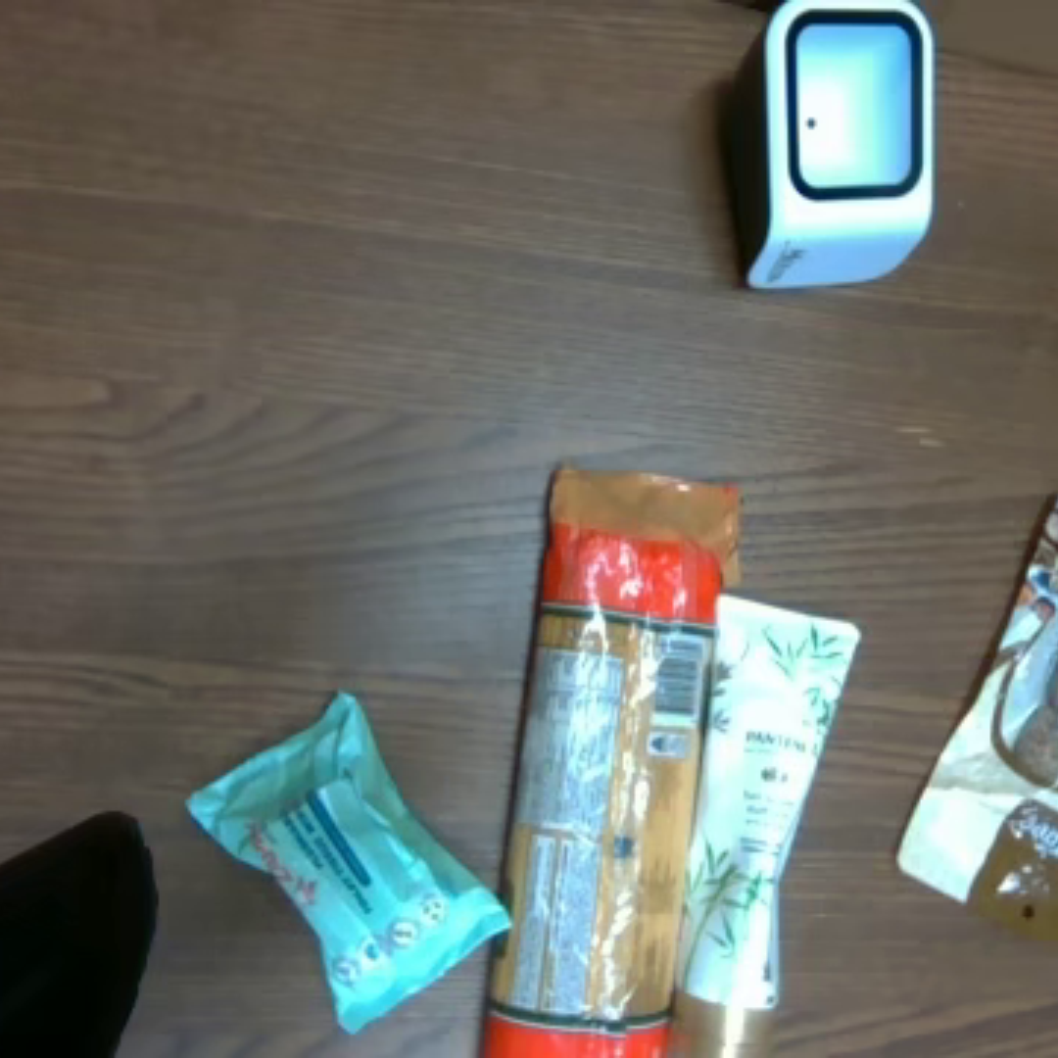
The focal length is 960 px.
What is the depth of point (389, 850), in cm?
41.4
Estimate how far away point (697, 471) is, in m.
0.502
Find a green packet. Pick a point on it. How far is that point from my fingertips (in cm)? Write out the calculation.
Where the fingertips would meet: at (633, 869), depth ≈ 9.5 cm
Green packet: at (307, 818), depth ≈ 40.3 cm
Forward = object depth − fingertip depth = 40.3 − 9.5 = 30.8 cm
Right of the fingertips ≈ -14.2 cm
Down from the fingertips ≈ 8.8 cm
Straight-line distance = √(forward² + right² + down²) = √(30.8² + (-14.2)² + 8.8²) = 35.0 cm
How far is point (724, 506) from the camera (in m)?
0.493
